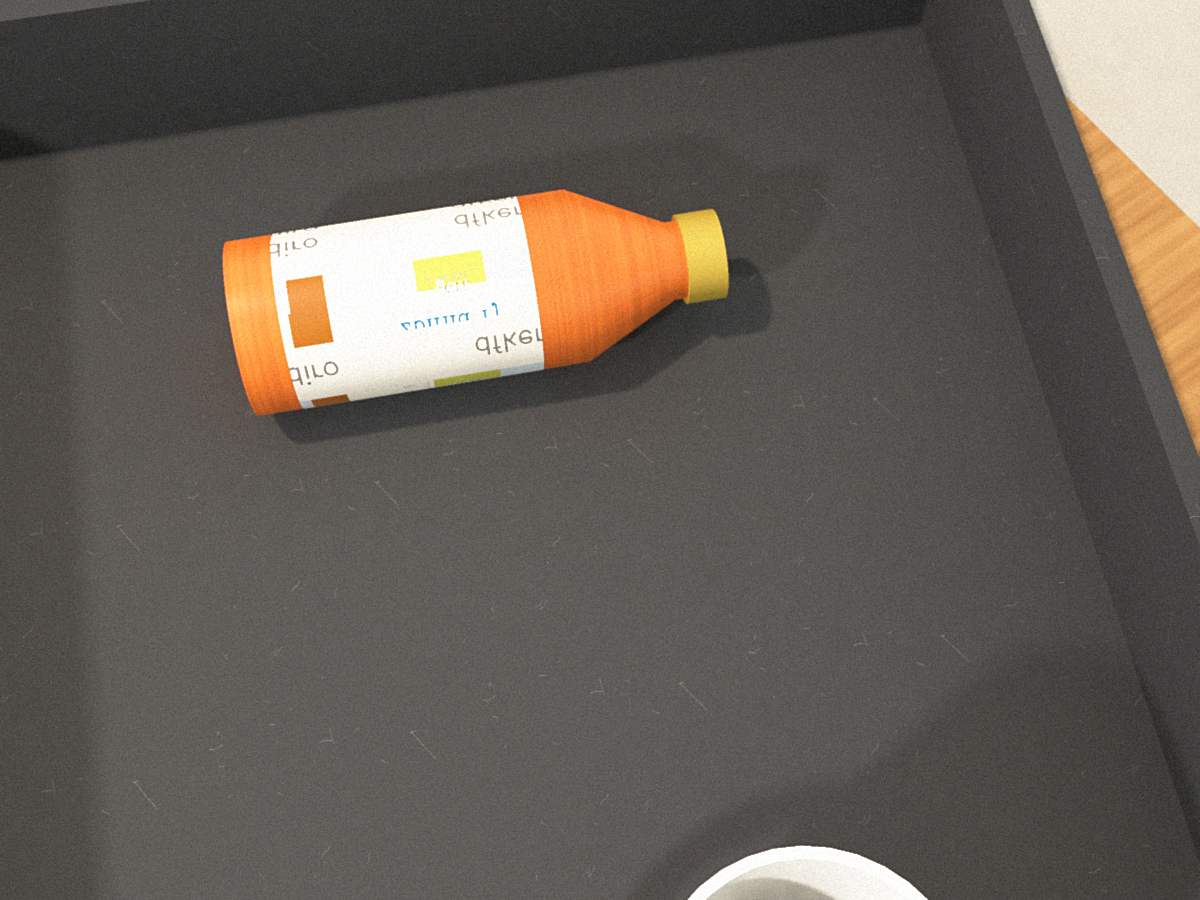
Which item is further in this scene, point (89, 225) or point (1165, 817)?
point (89, 225)

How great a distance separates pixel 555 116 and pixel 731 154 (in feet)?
0.220

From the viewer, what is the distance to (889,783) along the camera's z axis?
482mm

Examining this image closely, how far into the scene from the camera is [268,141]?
0.576m

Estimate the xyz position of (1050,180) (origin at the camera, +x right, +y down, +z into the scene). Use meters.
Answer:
(0.144, -0.086, 0.499)

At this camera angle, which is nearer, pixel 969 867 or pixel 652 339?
pixel 969 867

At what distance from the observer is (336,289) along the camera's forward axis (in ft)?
1.595

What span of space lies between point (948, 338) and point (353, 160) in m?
0.224

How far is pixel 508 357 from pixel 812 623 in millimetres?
130

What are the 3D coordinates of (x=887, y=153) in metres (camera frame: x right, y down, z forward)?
(0.106, -0.109, 0.575)

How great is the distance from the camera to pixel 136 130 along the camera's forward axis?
571 mm

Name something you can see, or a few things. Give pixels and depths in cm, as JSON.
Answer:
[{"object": "bottle", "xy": [455, 294], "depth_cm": 48.9}]

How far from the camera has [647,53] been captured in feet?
1.922

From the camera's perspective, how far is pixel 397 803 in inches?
18.85

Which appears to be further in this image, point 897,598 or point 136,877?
point 897,598

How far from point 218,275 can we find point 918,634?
0.271 meters

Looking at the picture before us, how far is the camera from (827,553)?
20.17 inches

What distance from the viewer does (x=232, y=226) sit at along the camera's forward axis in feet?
1.841
